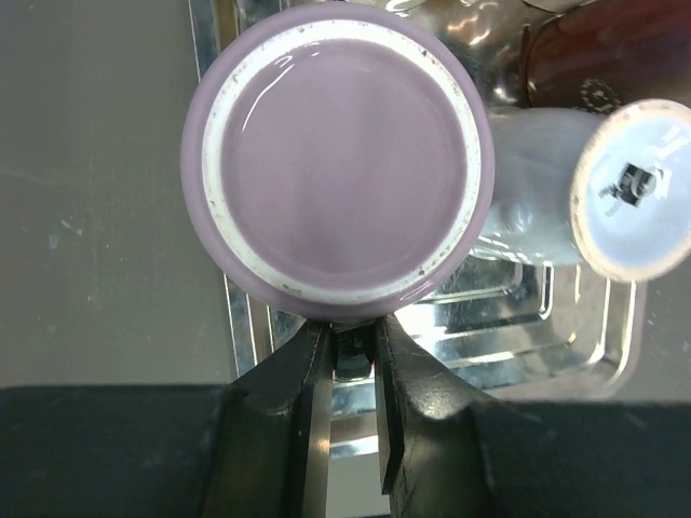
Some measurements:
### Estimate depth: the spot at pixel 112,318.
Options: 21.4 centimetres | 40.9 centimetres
21.4 centimetres

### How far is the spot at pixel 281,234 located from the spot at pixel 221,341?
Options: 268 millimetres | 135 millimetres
135 millimetres

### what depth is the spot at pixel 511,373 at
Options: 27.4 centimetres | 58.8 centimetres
27.4 centimetres

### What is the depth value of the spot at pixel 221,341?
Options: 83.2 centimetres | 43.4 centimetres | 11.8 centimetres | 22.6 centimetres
22.6 centimetres

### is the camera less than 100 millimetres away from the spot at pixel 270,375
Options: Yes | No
Yes

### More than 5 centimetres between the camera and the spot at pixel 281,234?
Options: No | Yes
Yes

